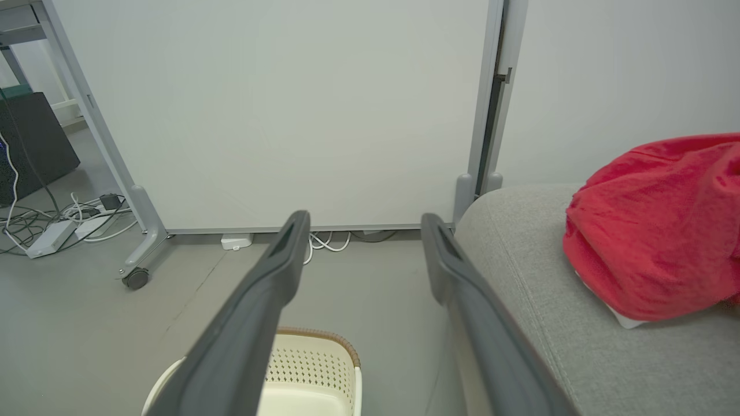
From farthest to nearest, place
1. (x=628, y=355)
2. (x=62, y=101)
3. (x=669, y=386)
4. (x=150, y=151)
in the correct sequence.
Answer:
(x=62, y=101) → (x=150, y=151) → (x=628, y=355) → (x=669, y=386)

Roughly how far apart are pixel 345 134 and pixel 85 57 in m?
0.652

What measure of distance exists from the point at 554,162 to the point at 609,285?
0.592 meters

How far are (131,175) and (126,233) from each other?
1.234 ft

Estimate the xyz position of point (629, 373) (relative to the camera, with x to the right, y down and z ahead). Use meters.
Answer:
(0.204, 0.132, 0.208)

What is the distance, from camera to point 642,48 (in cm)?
57.4

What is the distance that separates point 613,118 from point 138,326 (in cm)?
128.4

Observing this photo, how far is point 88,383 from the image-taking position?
1.856 feet

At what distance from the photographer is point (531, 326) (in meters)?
0.277

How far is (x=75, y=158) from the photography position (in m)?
1.744

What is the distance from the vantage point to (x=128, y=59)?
642mm

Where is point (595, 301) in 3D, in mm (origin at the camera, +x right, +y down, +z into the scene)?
(218, 92, 263)

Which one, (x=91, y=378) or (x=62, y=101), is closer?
(x=91, y=378)

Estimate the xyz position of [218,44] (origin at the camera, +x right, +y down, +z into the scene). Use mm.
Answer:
(-336, -362, 622)

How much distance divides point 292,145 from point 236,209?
0.288 m

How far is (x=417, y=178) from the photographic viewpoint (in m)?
0.779

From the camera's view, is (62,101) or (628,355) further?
(62,101)

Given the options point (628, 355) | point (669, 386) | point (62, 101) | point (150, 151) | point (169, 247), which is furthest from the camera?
point (62, 101)

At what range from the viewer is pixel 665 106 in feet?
2.075

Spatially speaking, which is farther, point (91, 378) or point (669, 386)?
point (91, 378)

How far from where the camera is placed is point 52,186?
150.5 cm

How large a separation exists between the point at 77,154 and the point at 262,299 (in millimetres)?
2793

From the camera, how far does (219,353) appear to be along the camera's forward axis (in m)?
0.057
